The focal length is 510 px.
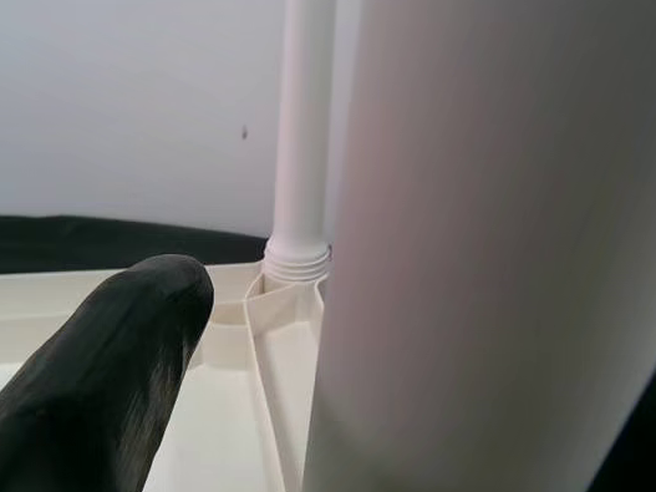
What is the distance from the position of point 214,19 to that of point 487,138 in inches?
19.06

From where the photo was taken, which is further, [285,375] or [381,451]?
[285,375]

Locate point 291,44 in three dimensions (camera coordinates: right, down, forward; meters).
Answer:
(-0.023, -0.129, 0.317)

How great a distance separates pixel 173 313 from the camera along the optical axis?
0.247 feet

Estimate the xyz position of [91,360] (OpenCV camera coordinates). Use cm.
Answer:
(-2.9, 1.4, 6.0)

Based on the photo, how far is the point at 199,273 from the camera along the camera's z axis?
89mm

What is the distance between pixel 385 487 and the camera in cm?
6.6

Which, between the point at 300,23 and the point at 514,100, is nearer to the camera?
the point at 514,100

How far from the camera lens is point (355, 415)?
0.215 feet

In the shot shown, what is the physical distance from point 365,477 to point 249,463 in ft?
0.759

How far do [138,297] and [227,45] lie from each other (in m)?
0.466

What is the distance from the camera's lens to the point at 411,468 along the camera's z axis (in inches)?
2.49

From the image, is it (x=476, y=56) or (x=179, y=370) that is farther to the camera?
(x=179, y=370)

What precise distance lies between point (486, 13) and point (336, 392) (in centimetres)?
4.9

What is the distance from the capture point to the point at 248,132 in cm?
52.0

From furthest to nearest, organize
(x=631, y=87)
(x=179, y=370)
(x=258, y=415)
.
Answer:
(x=258, y=415) > (x=179, y=370) > (x=631, y=87)

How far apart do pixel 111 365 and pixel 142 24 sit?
50.4 cm

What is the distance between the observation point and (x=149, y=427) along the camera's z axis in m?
0.066

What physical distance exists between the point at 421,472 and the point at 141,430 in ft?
0.119

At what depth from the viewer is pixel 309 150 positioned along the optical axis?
349 mm

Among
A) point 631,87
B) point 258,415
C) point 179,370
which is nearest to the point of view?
point 631,87

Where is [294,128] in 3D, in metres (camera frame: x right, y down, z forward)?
(-0.023, -0.080, 0.343)

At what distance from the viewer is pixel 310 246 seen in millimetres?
372
